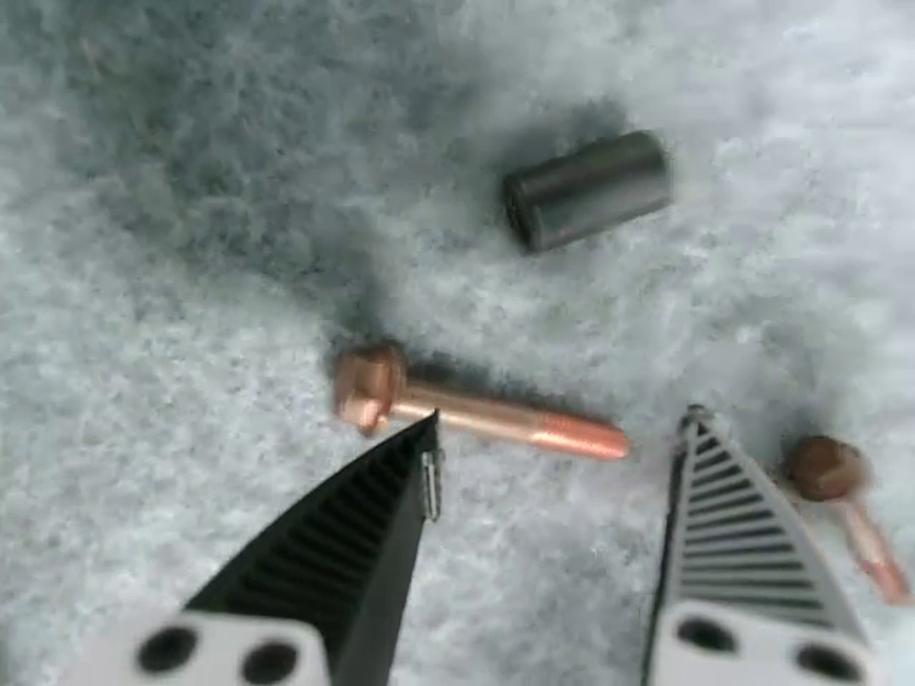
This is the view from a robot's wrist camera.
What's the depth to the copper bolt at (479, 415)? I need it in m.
About 0.146 metres.
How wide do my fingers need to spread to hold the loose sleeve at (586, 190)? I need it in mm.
About 18 millimetres.
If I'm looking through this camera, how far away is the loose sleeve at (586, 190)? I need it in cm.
About 13.5 centimetres.
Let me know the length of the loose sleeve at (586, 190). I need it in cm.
About 3.6 centimetres.
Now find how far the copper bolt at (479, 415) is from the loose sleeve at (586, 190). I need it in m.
About 0.054 metres.
